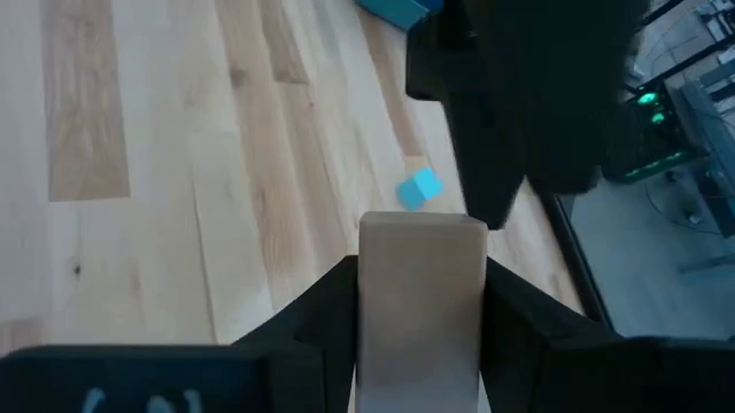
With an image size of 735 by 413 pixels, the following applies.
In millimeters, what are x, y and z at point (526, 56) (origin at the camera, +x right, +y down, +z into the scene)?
(30, -30, 72)

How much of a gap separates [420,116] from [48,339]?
41.4cm

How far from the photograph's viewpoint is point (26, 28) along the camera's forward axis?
10.91 inches

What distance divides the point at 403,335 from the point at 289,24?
41.8 cm

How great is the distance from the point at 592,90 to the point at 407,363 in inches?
2.75

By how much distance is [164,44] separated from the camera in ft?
1.08

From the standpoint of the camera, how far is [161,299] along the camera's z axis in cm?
25.9

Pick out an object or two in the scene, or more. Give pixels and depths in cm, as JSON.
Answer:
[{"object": "tan block", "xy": [422, 299], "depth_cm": 8.6}, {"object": "small cyan block", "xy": [422, 189], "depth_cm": 38.6}]

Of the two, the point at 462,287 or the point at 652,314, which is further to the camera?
the point at 652,314

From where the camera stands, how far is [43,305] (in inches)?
8.89

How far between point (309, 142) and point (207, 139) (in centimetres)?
9.6

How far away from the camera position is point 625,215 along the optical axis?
2.71 meters

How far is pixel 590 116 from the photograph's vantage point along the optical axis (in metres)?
0.07

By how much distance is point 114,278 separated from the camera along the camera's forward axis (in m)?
0.25

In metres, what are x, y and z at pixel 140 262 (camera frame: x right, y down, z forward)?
(-0.162, 0.037, 0.261)

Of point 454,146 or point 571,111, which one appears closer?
point 571,111

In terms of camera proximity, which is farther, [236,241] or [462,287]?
[236,241]

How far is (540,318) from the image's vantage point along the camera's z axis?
0.221 feet
